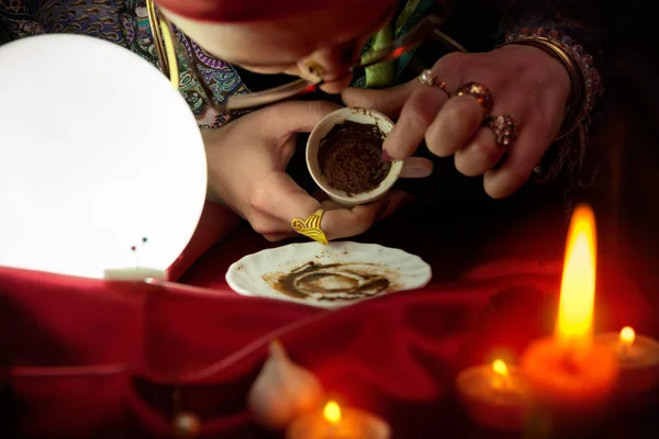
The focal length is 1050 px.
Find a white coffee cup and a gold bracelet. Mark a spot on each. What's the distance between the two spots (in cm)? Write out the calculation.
White coffee cup: pixel (395, 165), depth ~ 64.1 cm
Gold bracelet: pixel (574, 80), depth ~ 66.2 cm
Offset across the image ~ 12.6 cm
Depth offset = 66.2 - 64.1 = 2.1 cm
Total distance = sqrt(offset across the image**2 + depth offset**2) = sqrt(12.6**2 + 2.1**2) = 12.8 cm
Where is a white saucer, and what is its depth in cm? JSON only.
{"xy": [327, 272], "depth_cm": 64.6}
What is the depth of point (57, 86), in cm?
55.0
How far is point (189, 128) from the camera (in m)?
0.576
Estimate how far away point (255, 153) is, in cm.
69.4
